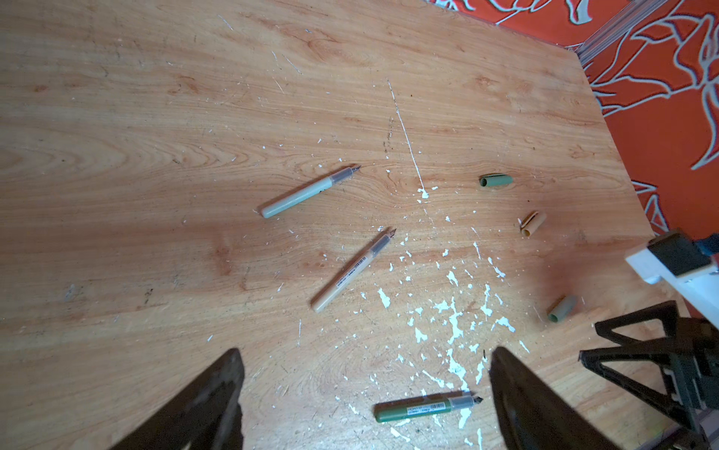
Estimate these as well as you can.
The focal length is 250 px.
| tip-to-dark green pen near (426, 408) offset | 6 centimetres to the right, then 18 centimetres down, then 8 centimetres forward. |
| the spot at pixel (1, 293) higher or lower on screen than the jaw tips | Higher. |
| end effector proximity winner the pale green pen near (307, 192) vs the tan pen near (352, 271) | The tan pen. |
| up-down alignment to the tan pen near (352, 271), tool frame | 8 centimetres down. |
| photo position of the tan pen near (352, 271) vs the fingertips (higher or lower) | Higher. |
